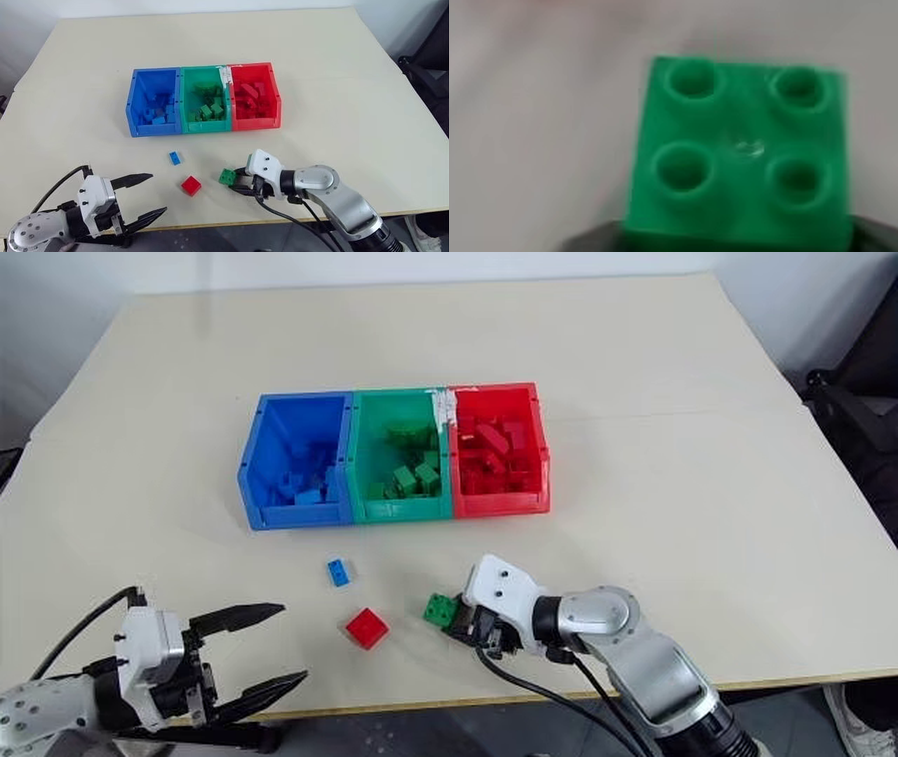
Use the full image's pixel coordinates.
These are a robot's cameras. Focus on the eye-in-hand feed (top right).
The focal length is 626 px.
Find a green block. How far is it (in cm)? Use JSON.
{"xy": [741, 175], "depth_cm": 8.6}
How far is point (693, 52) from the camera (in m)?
0.123
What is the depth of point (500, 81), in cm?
12.0
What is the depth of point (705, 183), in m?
0.082
